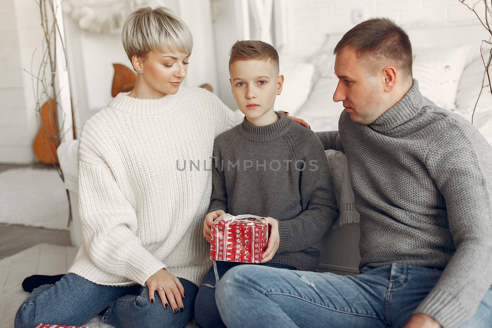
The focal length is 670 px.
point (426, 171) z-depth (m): 1.8
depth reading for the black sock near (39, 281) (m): 2.4
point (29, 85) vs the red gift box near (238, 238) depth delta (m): 1.0
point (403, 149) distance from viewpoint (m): 1.8
